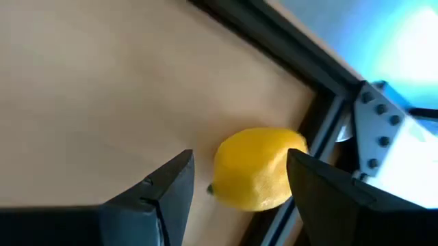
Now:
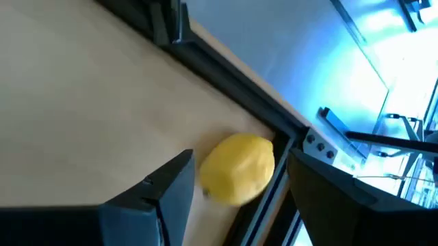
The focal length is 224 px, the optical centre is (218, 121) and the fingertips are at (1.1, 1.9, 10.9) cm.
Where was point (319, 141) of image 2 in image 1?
[378, 102]
